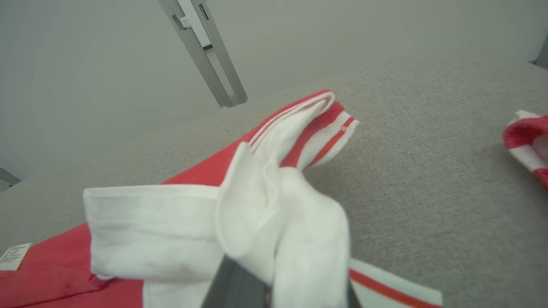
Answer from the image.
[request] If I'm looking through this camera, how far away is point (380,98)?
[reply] 0.237 meters
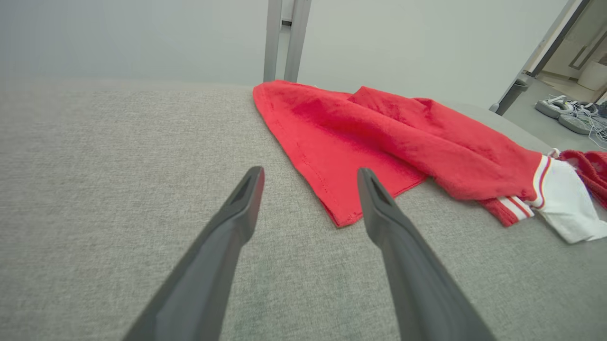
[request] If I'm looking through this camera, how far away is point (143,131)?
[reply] 0.218 meters
